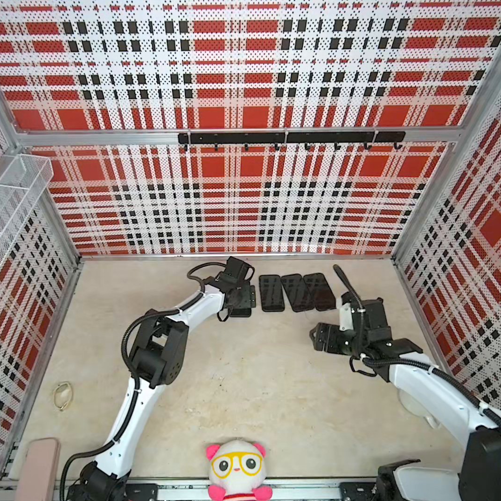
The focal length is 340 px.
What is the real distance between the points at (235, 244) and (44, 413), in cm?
80.4
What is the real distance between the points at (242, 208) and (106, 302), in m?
0.548
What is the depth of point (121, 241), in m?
1.239
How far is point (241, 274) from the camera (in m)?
0.902
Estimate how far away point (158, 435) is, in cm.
85.2
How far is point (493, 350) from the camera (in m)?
0.844
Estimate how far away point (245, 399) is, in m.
0.901
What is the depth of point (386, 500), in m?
0.677
